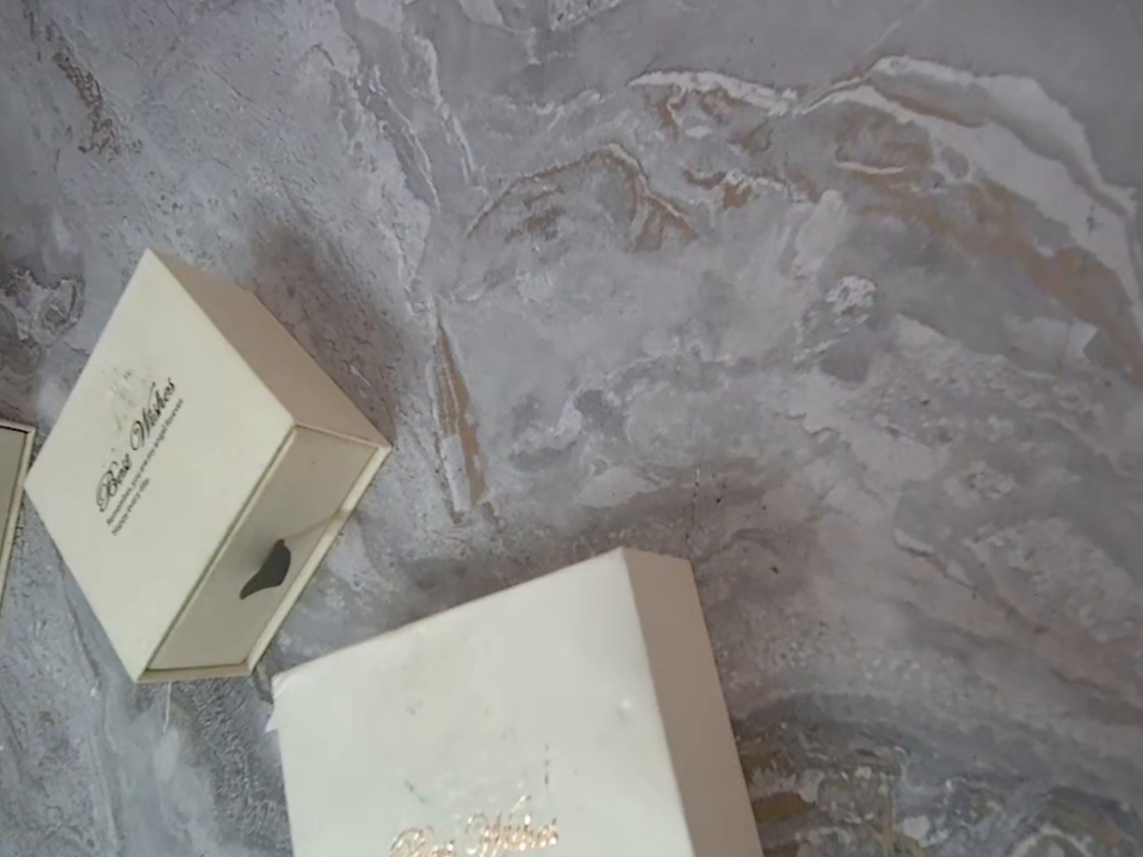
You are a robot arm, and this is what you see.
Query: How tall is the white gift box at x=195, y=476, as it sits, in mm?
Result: 36mm
